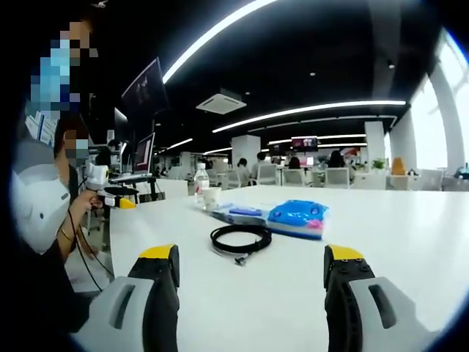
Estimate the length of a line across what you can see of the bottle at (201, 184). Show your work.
Real size ~ 15.8 cm
Opposite edges: (201, 163), (201, 202)
Size in pixels = 202 - 163 = 39 px
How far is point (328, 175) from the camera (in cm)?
246.2
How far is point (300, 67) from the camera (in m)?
2.31
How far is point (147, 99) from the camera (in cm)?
75.1
